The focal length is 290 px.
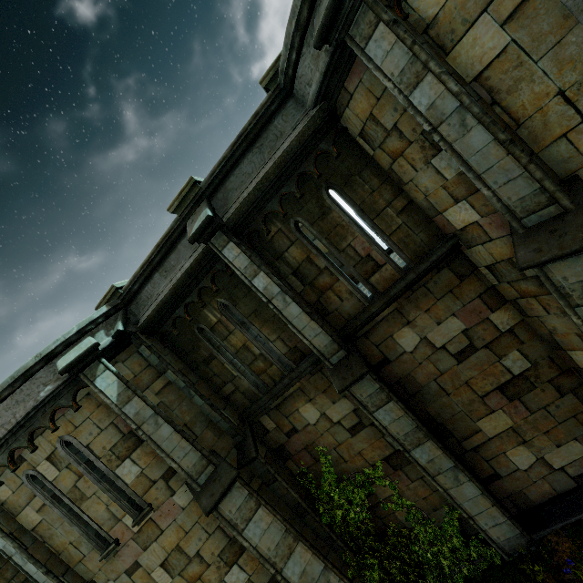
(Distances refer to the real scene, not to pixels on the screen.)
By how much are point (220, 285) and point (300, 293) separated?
6.43 ft

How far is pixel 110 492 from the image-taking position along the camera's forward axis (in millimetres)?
6594

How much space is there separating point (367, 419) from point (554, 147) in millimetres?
6127

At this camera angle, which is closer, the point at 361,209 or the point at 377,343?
the point at 361,209

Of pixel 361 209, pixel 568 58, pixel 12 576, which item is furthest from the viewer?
pixel 12 576

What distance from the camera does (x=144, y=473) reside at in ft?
22.3

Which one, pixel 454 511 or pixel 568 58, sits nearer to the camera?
pixel 568 58

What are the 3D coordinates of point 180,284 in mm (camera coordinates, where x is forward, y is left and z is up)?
(6934, 2633, 163)

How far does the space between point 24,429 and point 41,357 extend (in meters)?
1.62

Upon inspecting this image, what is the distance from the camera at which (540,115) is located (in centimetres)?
365

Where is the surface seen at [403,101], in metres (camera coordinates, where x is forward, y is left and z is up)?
(4.17, -1.60, 2.72)

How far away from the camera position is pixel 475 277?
19.3ft

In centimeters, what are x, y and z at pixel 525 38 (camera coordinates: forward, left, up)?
(335, -268, 290)

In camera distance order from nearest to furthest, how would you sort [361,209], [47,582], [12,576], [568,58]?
1. [568,58]
2. [361,209]
3. [47,582]
4. [12,576]

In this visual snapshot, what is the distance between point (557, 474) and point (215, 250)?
8.71 m

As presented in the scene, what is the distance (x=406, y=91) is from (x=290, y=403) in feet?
22.3

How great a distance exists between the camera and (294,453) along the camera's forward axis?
772 cm

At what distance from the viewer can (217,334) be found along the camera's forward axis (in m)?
7.47

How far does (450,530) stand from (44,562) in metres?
9.17

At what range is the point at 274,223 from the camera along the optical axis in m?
6.48

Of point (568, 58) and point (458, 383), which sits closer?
point (568, 58)

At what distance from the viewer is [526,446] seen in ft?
20.4

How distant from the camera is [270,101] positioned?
564 cm
